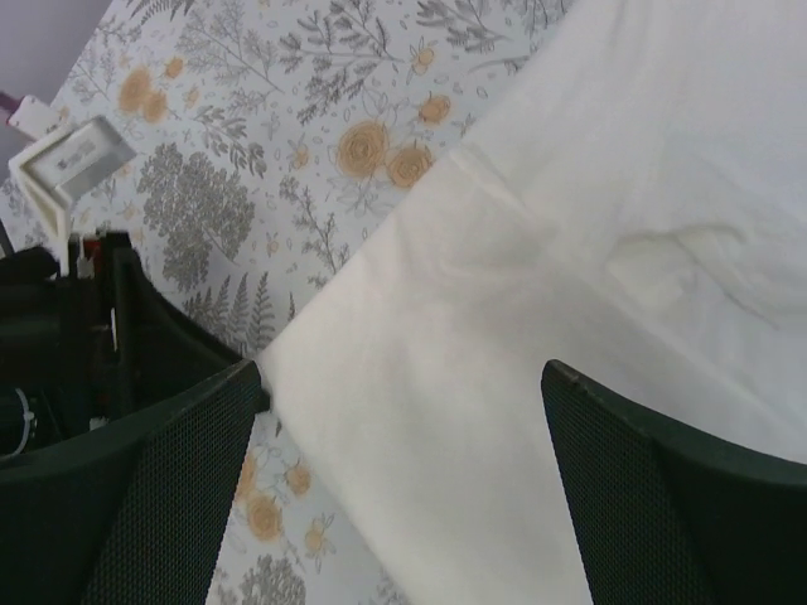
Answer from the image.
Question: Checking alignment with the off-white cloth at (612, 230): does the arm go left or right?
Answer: right

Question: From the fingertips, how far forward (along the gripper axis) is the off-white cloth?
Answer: roughly 11.1 centimeters

